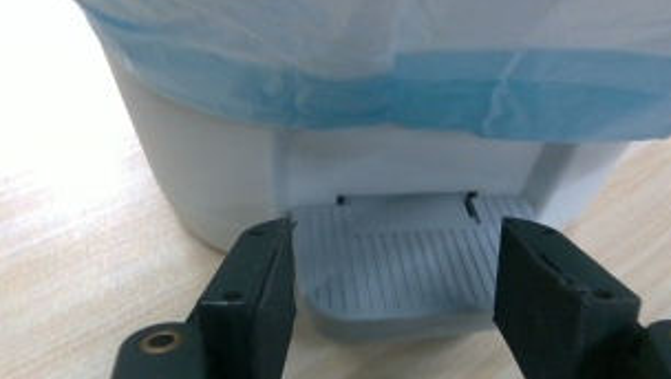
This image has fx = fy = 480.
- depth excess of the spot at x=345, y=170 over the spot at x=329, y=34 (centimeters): 5.3
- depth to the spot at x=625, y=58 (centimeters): 7.7
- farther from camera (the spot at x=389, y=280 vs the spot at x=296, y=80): spot at x=389, y=280
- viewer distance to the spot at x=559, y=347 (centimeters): 7.2
